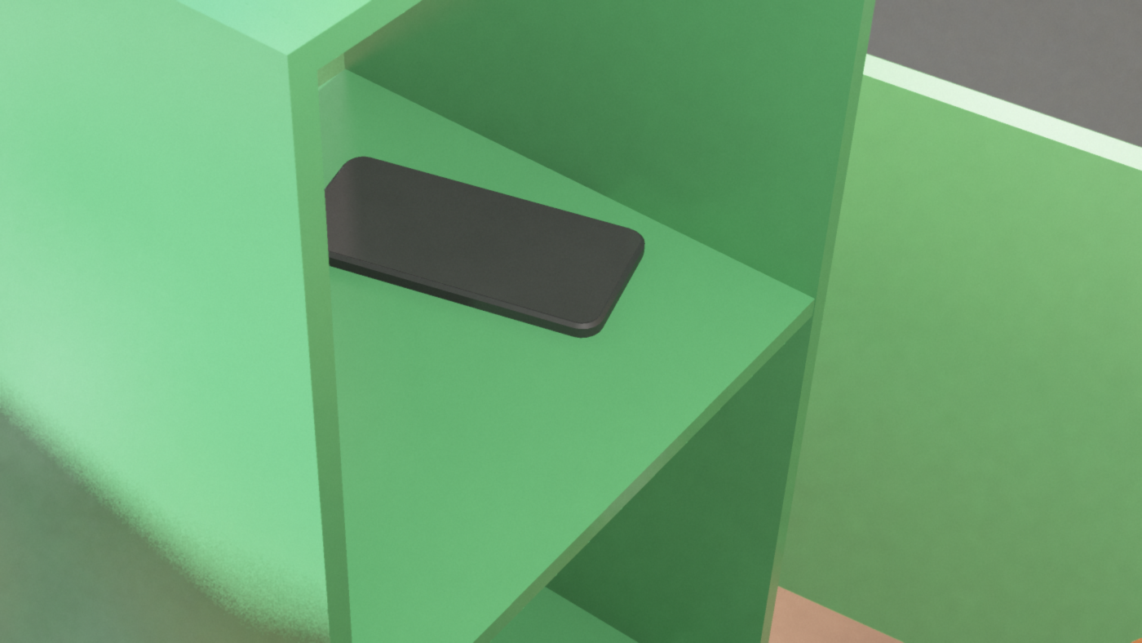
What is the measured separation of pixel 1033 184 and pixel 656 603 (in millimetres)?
334

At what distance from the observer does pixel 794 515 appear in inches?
55.50

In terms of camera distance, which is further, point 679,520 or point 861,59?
point 679,520

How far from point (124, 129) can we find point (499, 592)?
0.860 feet

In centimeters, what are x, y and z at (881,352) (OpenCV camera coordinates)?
(20.0, 2.0, 127.4)

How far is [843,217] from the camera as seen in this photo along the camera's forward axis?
1.23 m

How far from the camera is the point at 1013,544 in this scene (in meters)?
1.32

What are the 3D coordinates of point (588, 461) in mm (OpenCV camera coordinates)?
(7, 54, 764)

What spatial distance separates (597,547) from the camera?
1037mm

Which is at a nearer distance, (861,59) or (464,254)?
(861,59)

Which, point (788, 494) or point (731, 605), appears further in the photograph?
point (731, 605)

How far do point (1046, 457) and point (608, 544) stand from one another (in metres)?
0.36

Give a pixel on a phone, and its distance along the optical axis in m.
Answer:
(478,246), 0.843 m

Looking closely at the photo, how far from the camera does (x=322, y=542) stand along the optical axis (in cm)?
57.4

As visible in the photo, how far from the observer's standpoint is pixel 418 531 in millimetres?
734

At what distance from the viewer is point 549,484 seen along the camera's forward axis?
0.75 metres

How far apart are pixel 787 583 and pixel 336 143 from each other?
2.206 feet

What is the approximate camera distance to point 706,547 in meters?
0.98
